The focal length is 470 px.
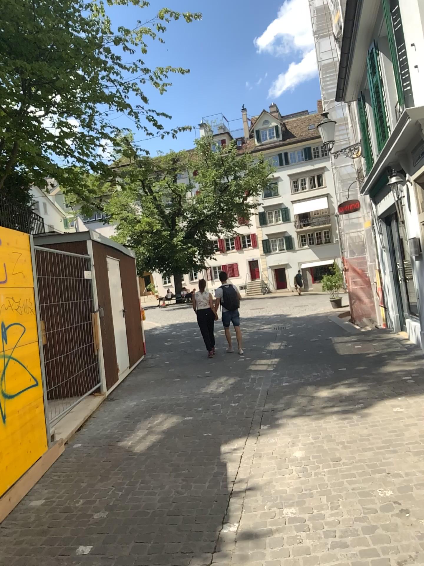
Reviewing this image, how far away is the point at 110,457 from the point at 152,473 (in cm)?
64

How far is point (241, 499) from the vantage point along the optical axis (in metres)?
3.20

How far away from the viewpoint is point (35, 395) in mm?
4117

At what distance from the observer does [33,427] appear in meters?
4.04

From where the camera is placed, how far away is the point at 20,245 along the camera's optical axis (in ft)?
13.3

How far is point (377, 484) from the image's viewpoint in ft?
10.0

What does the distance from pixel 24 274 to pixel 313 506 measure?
2.89 m

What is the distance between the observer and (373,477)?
3.17 m

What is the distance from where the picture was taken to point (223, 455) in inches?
159

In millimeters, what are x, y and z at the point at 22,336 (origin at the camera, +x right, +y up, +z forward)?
(-1576, -451, 3922)

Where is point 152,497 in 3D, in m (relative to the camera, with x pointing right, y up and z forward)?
(-0.44, -1.56, 3.44)

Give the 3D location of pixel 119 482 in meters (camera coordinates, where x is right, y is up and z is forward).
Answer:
(-0.75, -1.60, 3.78)

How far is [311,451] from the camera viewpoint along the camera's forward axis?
380cm

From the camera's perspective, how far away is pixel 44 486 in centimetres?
386
